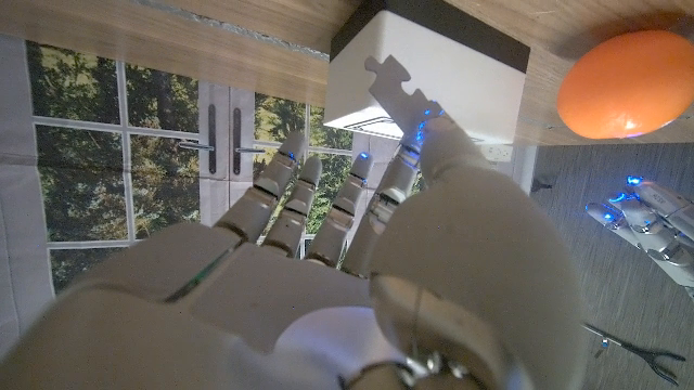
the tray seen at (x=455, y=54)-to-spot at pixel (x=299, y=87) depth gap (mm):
233
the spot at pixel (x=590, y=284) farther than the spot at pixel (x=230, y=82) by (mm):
963
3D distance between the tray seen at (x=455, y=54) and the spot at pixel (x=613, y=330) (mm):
1916
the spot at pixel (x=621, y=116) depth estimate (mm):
174
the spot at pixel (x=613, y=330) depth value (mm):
1324
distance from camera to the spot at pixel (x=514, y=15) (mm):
180
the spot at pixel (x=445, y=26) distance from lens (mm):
179
